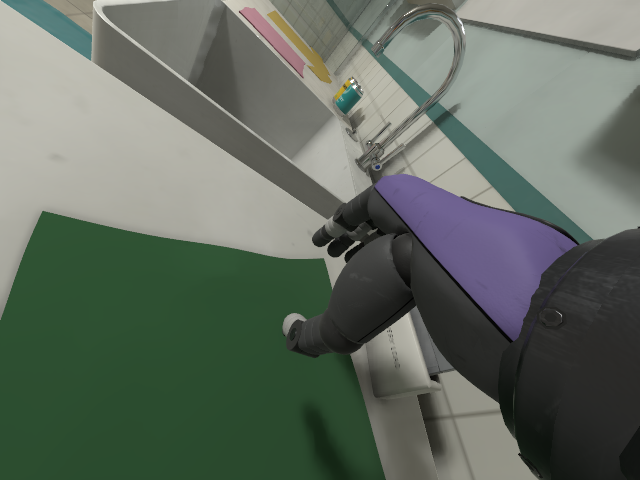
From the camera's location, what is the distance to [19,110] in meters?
0.170

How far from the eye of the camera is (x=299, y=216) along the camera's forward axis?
35.4cm

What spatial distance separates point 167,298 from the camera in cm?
16.9

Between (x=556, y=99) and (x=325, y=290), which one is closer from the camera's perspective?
(x=325, y=290)

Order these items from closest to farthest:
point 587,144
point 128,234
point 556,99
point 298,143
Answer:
point 128,234, point 587,144, point 556,99, point 298,143

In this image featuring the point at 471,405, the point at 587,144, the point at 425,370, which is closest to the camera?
the point at 425,370

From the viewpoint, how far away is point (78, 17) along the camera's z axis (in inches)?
55.30

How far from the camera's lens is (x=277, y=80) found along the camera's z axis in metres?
0.778

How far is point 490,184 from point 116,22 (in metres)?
0.643

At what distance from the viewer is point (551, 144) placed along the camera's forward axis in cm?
38.5

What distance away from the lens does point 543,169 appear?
14.85 inches

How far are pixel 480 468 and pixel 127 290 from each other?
42.7 centimetres

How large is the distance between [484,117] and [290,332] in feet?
2.072

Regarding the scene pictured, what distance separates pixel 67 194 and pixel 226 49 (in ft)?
2.596

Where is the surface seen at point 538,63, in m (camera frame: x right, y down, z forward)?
(0.448, -0.362, 0.472)

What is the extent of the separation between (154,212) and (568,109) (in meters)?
0.627

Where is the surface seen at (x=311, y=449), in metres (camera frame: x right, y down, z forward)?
(-0.007, 0.166, 0.183)

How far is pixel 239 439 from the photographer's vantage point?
0.506ft

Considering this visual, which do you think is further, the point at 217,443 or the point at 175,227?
the point at 175,227

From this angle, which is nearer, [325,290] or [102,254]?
[102,254]

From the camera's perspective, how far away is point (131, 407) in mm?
128

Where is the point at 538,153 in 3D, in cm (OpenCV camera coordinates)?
(37.4, -14.8, 39.4)

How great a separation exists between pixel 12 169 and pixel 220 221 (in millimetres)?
136
